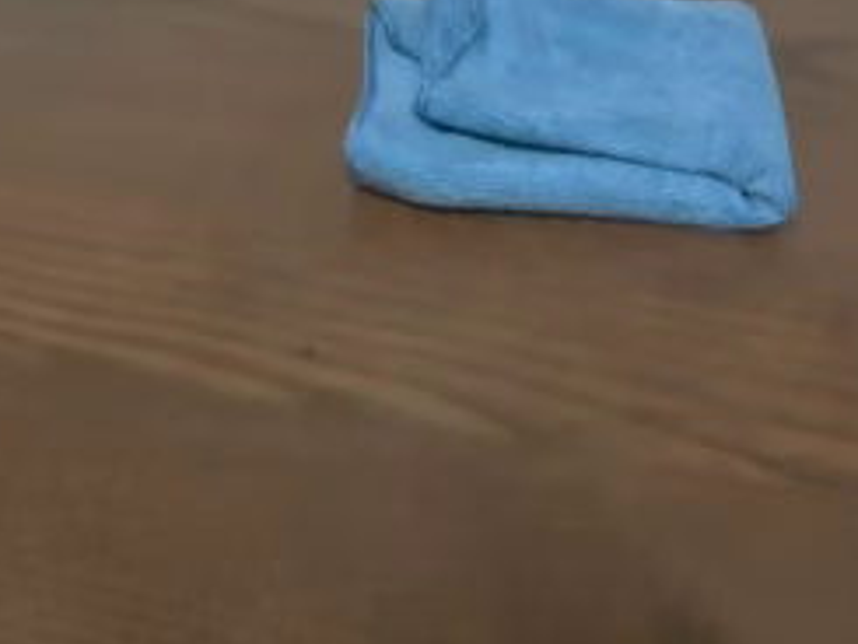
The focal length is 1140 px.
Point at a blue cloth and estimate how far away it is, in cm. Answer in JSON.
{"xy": [558, 99], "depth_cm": 41.8}
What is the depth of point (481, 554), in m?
0.29
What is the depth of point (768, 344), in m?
0.35
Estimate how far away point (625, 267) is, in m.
0.38
